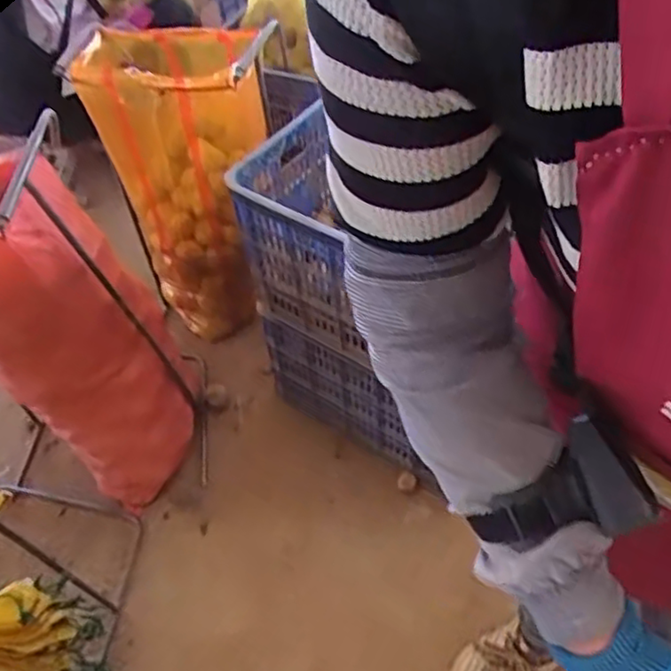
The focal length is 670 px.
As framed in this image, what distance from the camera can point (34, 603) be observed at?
0.963 meters

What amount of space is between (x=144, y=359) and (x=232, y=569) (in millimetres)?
460

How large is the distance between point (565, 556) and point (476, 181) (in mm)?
219

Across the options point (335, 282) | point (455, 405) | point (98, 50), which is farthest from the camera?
point (98, 50)

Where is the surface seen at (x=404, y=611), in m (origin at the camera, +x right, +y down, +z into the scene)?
(0.125, 0.501, 1.216)

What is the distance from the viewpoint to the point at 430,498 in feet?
4.406

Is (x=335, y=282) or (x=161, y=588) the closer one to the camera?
(x=335, y=282)

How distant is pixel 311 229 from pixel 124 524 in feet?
2.676

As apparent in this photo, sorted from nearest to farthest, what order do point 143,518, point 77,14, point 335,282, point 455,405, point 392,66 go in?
point 392,66, point 455,405, point 335,282, point 143,518, point 77,14

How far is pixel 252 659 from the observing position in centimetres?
121.0

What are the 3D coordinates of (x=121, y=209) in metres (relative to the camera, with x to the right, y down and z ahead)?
(-0.713, -0.418, 2.245)

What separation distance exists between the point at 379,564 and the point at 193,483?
460mm

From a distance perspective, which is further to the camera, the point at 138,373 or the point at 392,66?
the point at 138,373

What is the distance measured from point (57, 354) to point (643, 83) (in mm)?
1076

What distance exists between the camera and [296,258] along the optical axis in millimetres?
1125

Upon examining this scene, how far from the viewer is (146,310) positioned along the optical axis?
1.355 metres

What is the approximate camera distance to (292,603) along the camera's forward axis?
1266mm

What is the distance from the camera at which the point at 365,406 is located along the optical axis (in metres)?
1.345

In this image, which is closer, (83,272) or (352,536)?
(83,272)

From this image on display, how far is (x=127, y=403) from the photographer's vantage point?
1346mm

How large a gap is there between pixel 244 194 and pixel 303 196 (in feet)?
0.785

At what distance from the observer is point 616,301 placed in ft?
0.846

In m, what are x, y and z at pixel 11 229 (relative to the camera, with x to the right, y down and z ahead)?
(-0.437, -0.143, 0.912)
